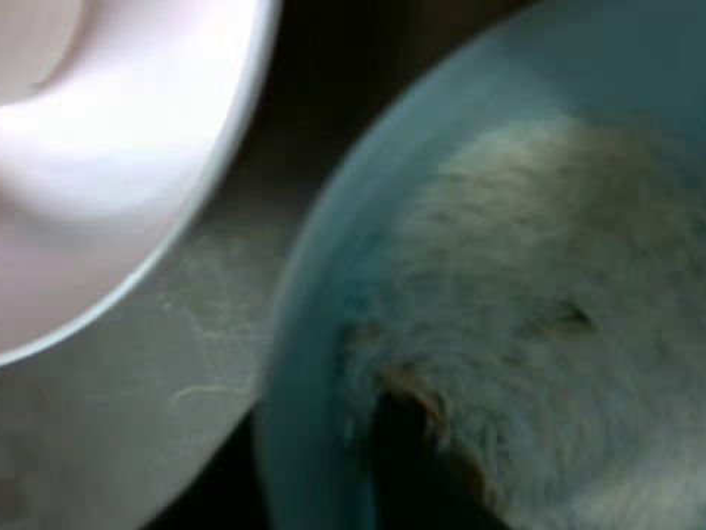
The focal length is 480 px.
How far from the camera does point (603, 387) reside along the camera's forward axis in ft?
0.345

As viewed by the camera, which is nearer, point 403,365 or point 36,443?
point 403,365

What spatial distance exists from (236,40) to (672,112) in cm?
8.9

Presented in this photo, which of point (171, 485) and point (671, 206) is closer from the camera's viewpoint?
point (671, 206)

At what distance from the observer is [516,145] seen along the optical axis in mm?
96

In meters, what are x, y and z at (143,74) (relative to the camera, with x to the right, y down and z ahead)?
(-0.047, -0.043, 0.103)

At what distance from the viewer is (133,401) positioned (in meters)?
0.118

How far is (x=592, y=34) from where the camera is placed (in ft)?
0.302

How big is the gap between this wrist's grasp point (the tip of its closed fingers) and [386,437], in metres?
0.023

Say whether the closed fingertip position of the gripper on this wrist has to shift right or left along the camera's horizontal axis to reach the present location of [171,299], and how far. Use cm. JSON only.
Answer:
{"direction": "left", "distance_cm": 3.6}

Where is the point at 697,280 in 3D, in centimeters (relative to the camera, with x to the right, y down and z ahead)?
(7.0, 0.3, 10.2)

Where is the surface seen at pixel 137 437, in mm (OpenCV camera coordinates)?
(-56, 45, 120)

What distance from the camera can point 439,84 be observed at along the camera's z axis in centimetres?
9.8

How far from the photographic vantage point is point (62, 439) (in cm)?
12.1

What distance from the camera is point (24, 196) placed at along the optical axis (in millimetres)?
109

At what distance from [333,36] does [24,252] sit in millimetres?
83

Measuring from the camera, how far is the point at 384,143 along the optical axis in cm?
10.0

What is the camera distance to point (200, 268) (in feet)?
0.363

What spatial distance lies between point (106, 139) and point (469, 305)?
89mm

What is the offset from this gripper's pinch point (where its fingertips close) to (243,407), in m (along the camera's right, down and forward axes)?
(-0.020, 0.001, 0.022)

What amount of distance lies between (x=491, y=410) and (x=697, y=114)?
0.231 feet

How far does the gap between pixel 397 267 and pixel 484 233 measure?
19 mm

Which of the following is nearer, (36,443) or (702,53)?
(702,53)

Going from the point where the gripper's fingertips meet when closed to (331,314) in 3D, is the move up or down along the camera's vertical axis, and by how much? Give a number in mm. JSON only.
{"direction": "up", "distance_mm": 24}

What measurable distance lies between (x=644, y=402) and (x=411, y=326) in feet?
0.173
